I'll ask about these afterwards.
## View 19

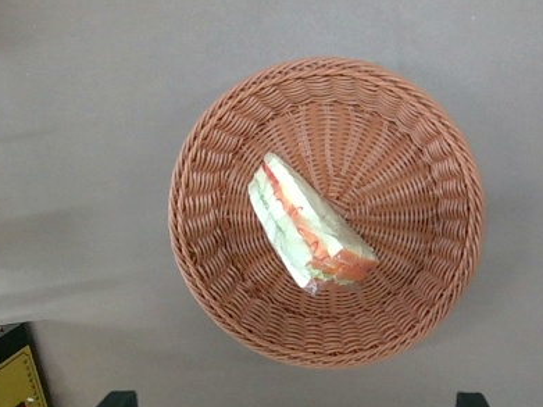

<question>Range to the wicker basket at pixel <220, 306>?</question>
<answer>About 530 mm.</answer>
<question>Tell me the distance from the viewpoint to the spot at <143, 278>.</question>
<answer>About 596 mm.</answer>
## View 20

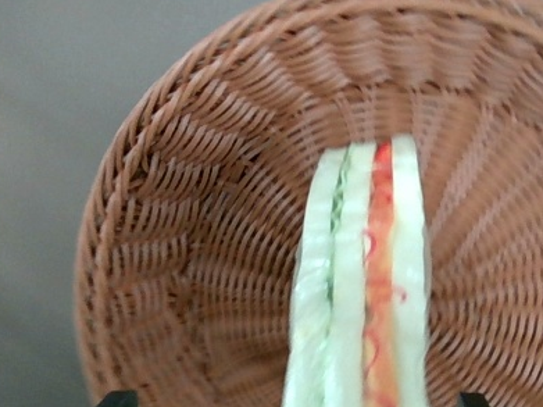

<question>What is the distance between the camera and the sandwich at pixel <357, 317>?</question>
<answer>About 191 mm.</answer>
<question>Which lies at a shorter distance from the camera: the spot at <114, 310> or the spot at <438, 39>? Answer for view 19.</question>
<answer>The spot at <438, 39>.</answer>
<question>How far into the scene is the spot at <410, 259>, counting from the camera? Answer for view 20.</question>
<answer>About 206 mm.</answer>
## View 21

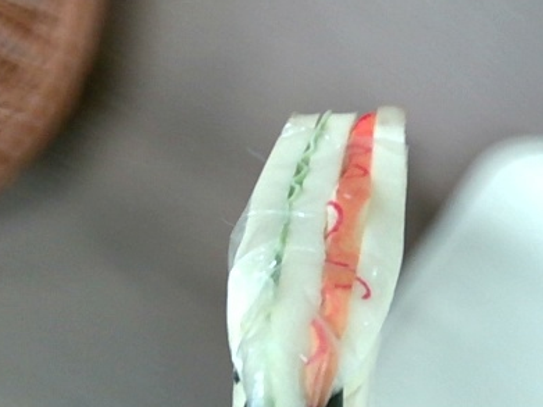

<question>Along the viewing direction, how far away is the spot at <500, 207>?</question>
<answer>About 275 mm.</answer>
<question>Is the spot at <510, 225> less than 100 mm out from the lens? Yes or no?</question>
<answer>No.</answer>
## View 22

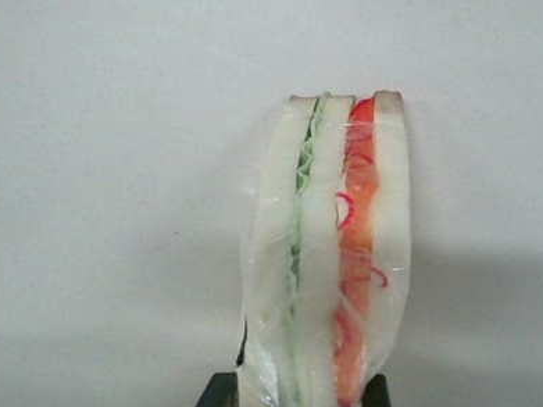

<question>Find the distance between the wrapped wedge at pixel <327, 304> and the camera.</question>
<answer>About 150 mm.</answer>
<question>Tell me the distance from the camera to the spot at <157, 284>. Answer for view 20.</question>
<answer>About 280 mm.</answer>
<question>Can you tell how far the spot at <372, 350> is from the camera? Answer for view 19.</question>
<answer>About 504 mm.</answer>
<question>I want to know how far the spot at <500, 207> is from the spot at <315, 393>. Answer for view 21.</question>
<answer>About 190 mm.</answer>
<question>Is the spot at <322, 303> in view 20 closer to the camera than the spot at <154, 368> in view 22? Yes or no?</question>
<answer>Yes.</answer>
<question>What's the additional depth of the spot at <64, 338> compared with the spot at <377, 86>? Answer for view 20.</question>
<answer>About 62 mm.</answer>
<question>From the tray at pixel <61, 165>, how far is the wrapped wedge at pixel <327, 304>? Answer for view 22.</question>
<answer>About 140 mm.</answer>
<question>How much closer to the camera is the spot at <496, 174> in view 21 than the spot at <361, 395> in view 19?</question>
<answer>308 mm.</answer>
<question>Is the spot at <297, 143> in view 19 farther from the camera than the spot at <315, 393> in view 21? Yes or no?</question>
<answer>Yes.</answer>
